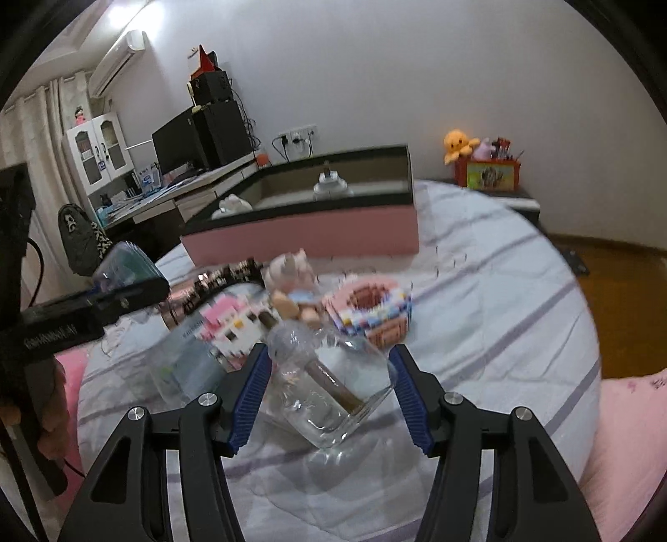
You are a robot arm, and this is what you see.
Prompt: Has the surface at <457, 225> got more than 120 millimeters of space between it and the camera? (Y/N)
Response: Y.

Prompt: Do you think the surface at <462, 199> or the surface at <447, 309> is closer to the camera?
Response: surface at <447, 309>

Prompt: Which object, the surface at <158, 252> or the surface at <304, 126>, has more distance to the camera?
Response: surface at <158, 252>

Prompt: What is the true 3D distance from the surface at <257, 395> to the surface at <462, 199> (mm)? Roughly is fine. Digits only.
Response: 301

Prompt: Depth estimate for the surface at <257, 156>, please. Measure in mm. Roughly is fine. Digits only.
Response: 1297

Prompt: Estimate the distance that separates the surface at <457, 225> and the surface at <257, 156>. Measure in mm. Roughly is fine. Digits only.
Response: 1371

Prompt: Tell me how far into the scene the surface at <257, 395> sits, measured from the camera. Measure in mm. Roughly is fine. Digits only.
Response: 89

